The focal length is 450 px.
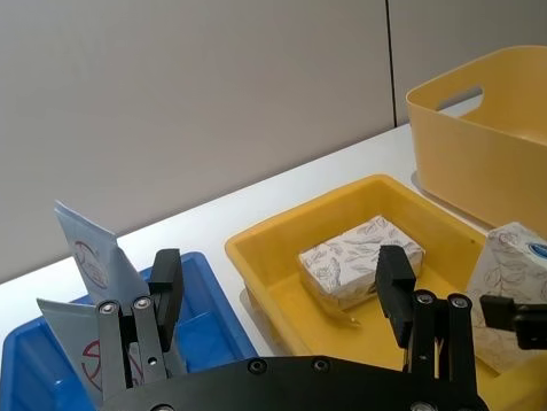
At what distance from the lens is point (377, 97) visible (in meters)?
0.692

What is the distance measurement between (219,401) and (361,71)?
2.010ft

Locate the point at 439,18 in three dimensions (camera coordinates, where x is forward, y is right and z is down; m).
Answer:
(0.683, 0.250, -0.281)

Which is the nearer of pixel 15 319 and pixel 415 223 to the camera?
pixel 415 223

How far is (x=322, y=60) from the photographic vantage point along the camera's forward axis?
619mm

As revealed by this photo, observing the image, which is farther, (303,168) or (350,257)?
(303,168)

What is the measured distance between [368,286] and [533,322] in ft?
0.635

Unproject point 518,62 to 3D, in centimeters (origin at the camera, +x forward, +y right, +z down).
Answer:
(56.7, 30.6, -17.8)

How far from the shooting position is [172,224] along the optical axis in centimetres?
59.3

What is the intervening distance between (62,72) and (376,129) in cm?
45.8

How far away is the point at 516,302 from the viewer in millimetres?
288

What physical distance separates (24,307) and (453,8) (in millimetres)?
714

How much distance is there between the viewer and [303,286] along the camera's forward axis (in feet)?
1.475

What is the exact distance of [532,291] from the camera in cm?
27.5

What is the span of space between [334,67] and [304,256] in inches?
12.41

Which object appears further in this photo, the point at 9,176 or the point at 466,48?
the point at 466,48

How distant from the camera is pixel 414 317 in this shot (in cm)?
15.3

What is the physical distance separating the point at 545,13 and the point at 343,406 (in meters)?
0.891

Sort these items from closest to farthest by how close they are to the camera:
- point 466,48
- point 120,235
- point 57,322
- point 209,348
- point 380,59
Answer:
point 57,322
point 209,348
point 120,235
point 380,59
point 466,48

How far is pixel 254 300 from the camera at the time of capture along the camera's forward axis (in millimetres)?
446

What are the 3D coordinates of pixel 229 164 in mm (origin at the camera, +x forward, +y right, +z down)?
(618, -60, -56)

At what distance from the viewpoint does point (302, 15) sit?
57.7 centimetres

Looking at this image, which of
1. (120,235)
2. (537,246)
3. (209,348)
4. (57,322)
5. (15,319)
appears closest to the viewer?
(57,322)
